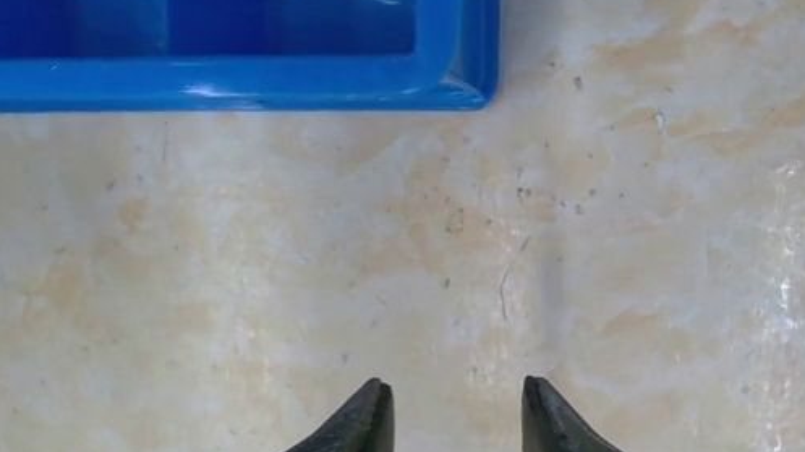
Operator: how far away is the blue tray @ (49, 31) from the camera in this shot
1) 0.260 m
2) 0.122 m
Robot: 1
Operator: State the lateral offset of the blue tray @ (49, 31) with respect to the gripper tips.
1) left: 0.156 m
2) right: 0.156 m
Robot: 1
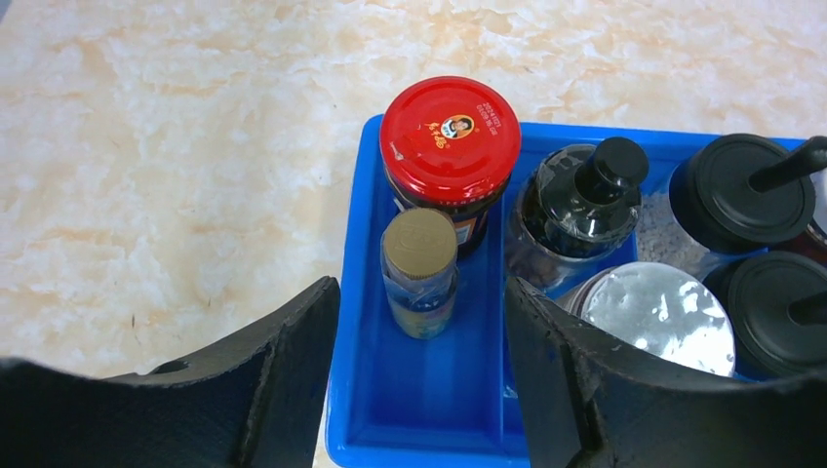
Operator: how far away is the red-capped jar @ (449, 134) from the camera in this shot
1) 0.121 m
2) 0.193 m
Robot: 2
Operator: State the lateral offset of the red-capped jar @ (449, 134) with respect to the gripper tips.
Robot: right: 0.013 m
